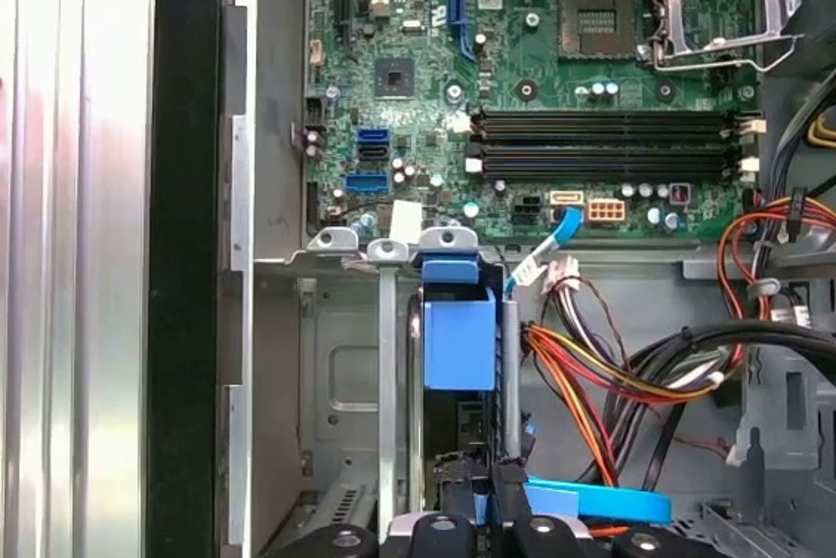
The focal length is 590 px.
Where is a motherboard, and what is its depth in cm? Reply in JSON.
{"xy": [487, 89], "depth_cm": 31.8}
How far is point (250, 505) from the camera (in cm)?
16.5
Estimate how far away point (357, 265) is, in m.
0.21
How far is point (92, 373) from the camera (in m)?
0.33
